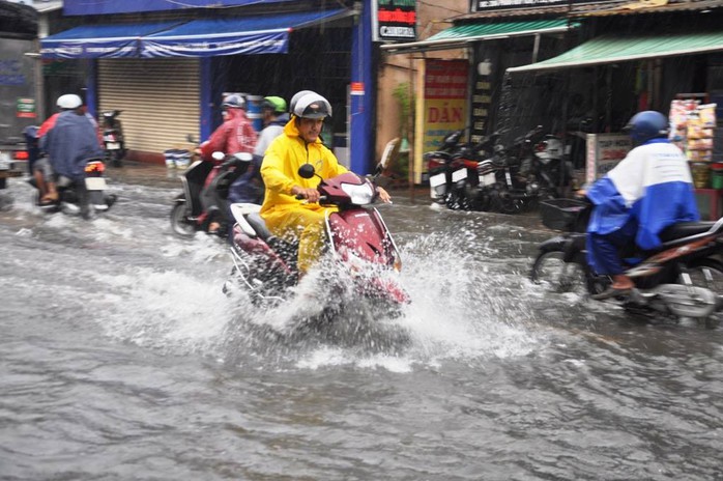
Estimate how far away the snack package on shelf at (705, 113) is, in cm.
1069.5
